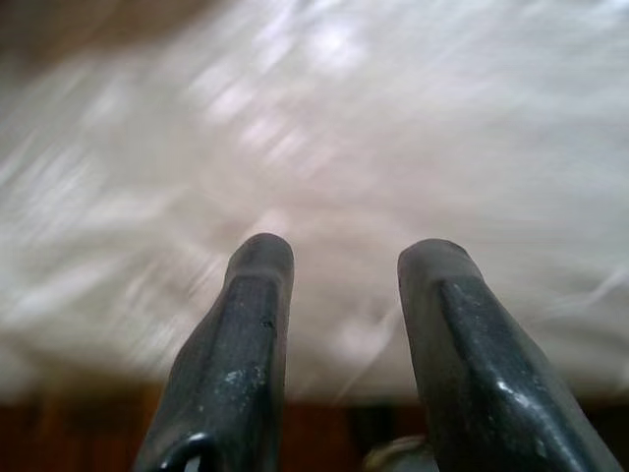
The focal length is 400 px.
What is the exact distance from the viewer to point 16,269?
10.13 inches

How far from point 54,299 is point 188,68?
18.1 cm

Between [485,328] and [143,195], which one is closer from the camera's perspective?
[485,328]

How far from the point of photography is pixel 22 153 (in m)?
0.272

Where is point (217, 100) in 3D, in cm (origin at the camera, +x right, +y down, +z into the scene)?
(-7.1, -9.0, 28.1)

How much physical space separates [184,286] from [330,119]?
0.489 ft

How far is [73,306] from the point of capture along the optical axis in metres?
0.257

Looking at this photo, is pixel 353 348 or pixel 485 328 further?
pixel 353 348

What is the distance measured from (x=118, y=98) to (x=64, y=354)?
0.178m

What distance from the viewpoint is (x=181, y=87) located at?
0.930 ft

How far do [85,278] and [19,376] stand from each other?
9.4cm

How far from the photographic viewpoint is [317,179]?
0.878 ft

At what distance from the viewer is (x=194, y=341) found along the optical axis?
6.2 cm

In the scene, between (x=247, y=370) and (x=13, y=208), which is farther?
(x=13, y=208)

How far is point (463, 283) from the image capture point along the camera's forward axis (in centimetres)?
7.1

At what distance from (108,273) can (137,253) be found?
0.023 m

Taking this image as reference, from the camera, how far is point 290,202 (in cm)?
26.5

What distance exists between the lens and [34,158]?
27.1 centimetres

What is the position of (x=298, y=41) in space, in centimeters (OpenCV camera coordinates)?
(-1.5, -13.6, 29.0)

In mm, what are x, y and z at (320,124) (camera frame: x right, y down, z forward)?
(1, -72, 276)

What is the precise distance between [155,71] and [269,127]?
0.094 metres
